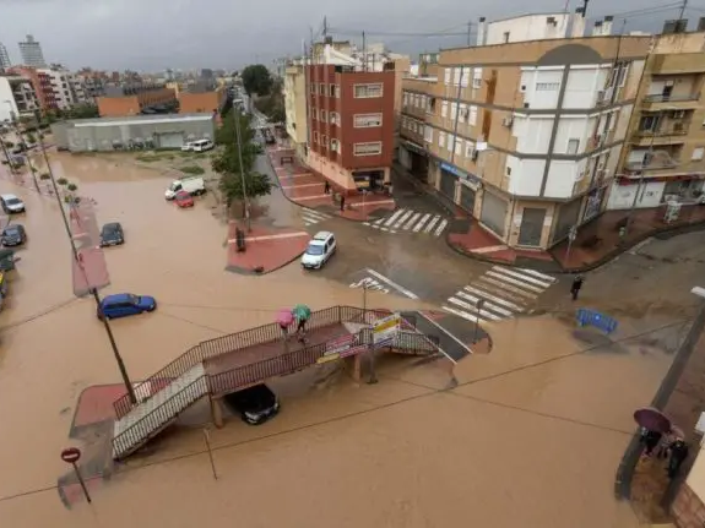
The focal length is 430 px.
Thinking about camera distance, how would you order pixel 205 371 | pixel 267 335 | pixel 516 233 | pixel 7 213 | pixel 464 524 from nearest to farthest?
pixel 464 524 → pixel 205 371 → pixel 267 335 → pixel 516 233 → pixel 7 213

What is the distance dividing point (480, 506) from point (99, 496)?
10.6 meters

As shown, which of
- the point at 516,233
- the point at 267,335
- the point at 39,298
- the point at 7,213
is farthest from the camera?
the point at 7,213

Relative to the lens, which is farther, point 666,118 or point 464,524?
point 666,118

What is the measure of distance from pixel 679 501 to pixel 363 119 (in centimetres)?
2851

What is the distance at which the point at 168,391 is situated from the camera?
44.3ft

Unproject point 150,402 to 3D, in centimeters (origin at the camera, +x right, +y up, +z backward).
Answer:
(-656, -448, -1330)

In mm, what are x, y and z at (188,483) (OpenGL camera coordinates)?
(-4811, -6391, -12097)

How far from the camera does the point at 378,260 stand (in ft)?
83.7

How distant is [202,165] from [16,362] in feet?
125

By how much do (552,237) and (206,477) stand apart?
22.6 meters

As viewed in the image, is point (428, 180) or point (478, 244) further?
point (428, 180)

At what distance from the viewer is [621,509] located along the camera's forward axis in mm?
12054

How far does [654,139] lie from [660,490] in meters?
24.2

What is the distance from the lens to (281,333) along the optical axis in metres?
16.9

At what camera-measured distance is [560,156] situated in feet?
77.4

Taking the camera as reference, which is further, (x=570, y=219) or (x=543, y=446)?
(x=570, y=219)

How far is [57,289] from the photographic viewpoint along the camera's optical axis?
2213cm

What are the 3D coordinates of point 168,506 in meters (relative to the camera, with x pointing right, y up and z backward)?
(-5.10, -6.71, -11.42)

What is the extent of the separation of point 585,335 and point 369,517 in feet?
41.2

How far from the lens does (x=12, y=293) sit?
855 inches

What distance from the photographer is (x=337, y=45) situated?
46.3m

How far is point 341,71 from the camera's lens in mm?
33415
